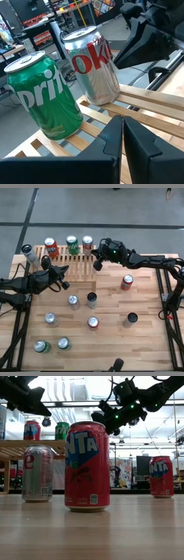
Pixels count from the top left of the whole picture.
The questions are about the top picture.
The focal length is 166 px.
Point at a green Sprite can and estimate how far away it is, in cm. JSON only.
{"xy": [47, 97], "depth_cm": 20.5}
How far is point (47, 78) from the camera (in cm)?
20.0
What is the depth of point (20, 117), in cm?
236.1
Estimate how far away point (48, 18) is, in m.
3.052
